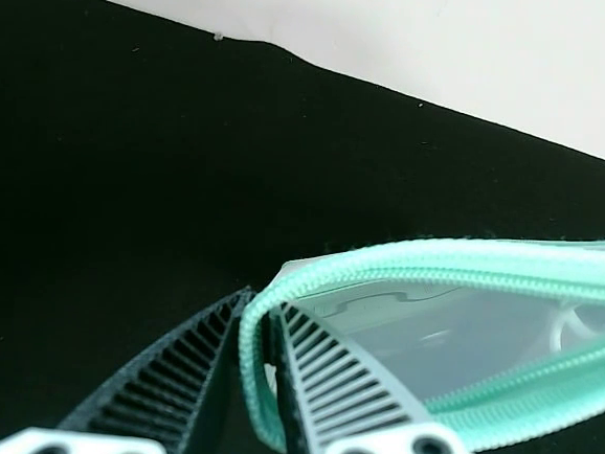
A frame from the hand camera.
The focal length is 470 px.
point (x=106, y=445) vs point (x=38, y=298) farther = point (x=38, y=298)
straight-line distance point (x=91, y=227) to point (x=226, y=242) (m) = 0.071
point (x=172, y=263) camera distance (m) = 0.251
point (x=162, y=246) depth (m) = 0.252
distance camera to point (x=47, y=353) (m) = 0.232
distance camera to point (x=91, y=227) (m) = 0.248
